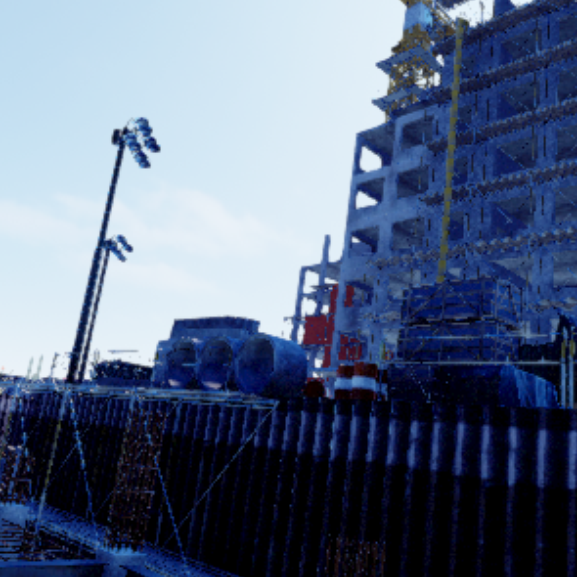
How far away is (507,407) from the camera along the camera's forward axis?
35.5 ft

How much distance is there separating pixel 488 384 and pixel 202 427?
26.0 feet

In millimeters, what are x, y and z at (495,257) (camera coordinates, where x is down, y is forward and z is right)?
(-1939, 38906, 12970)

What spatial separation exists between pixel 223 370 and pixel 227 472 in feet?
13.5

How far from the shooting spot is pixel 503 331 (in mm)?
12642

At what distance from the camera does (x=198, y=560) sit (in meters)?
15.4

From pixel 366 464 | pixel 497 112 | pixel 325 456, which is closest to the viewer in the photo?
pixel 366 464

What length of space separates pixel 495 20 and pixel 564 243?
16.8 m

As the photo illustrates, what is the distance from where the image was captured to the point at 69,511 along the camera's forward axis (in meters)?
20.7

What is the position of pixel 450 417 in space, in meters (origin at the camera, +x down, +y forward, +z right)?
(2.40, 11.59, 3.02)

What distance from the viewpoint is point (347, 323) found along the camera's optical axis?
4648 cm

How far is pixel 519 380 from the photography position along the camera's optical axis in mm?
12389

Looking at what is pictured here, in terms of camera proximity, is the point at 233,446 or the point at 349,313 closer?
the point at 233,446

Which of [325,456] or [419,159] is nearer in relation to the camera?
[325,456]

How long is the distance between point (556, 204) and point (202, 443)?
32.2 metres

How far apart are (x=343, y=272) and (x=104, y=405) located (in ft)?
97.2

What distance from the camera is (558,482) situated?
32.5 feet

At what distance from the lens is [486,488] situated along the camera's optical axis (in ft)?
34.8

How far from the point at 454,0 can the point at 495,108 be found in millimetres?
10435

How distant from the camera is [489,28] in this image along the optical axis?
4287 centimetres

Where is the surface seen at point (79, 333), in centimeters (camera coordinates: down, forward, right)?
(182, 2527, -839)

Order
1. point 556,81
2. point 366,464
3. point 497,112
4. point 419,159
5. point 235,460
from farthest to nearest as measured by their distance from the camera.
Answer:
point 419,159 > point 497,112 > point 556,81 > point 235,460 > point 366,464

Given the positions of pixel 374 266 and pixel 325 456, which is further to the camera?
pixel 374 266
